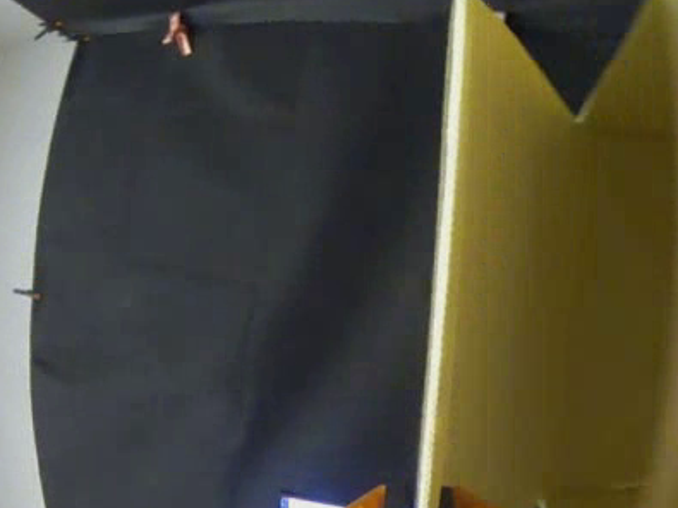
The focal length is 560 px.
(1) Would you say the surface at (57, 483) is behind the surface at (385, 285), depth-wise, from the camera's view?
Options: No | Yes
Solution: Yes
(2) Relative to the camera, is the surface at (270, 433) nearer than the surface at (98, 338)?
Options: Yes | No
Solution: Yes
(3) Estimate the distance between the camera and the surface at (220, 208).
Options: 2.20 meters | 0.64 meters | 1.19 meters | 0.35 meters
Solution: 1.19 meters
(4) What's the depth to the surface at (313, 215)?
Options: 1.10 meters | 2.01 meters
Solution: 1.10 meters
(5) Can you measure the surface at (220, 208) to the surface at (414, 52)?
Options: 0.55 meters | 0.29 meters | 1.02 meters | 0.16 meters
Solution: 0.55 meters
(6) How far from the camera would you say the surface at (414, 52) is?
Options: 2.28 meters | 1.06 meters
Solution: 1.06 meters
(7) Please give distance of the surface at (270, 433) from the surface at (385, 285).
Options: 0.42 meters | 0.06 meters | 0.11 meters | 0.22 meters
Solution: 0.42 meters
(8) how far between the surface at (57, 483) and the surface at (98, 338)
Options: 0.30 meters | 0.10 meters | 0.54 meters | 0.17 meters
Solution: 0.54 meters
